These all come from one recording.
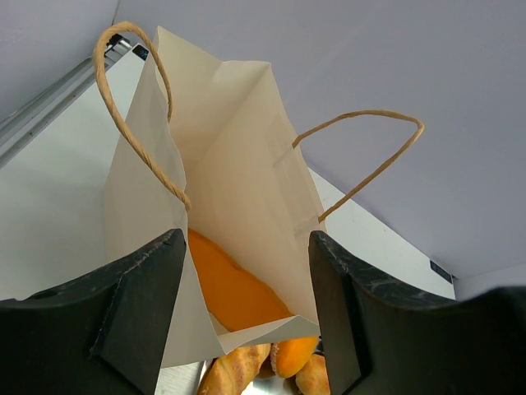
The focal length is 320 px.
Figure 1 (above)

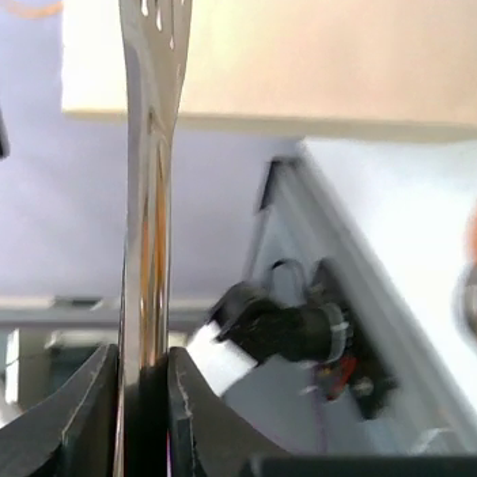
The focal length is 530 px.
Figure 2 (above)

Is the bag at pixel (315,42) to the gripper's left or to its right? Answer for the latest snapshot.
Going by the photo, right.
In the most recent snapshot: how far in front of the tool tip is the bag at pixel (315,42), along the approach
10.0 in along the approach axis.
